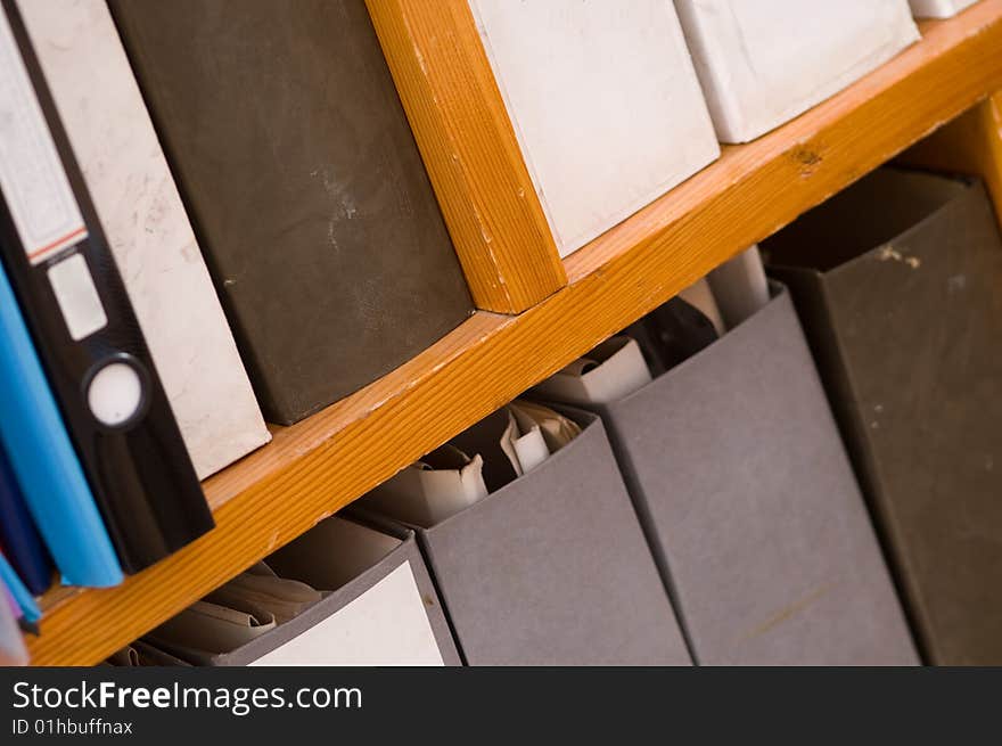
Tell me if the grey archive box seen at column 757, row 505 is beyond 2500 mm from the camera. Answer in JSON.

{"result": false}

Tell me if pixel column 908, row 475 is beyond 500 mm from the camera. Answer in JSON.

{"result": true}

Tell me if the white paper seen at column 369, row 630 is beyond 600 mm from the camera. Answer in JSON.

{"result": true}

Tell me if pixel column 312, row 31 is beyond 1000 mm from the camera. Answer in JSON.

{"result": false}

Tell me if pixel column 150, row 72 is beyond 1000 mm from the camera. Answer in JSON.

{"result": false}

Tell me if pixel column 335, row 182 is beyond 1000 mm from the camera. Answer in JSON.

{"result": false}

